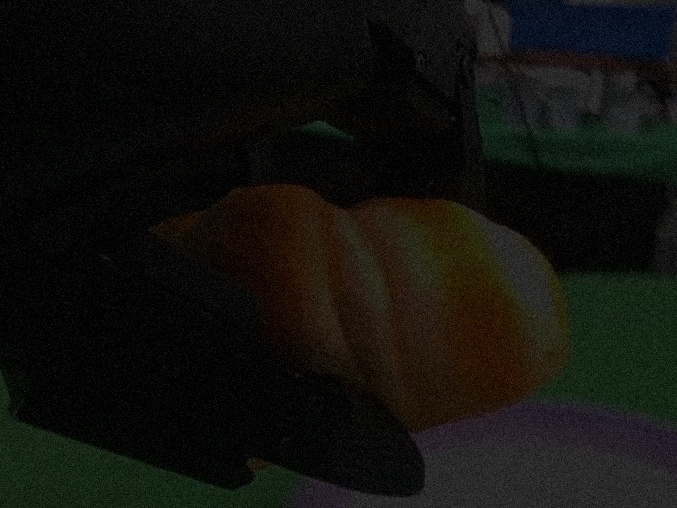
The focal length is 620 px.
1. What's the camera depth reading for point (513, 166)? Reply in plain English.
It's roughly 31.0 inches from the lens.
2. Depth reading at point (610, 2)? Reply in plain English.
Point (610, 2) sits about 34.5 inches away.
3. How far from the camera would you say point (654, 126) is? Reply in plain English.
32.8 inches or so.
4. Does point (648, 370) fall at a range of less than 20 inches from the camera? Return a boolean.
True
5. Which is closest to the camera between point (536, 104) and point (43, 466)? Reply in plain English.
That's point (43, 466).
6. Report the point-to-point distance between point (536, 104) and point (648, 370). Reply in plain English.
They're about 21.1 inches apart.
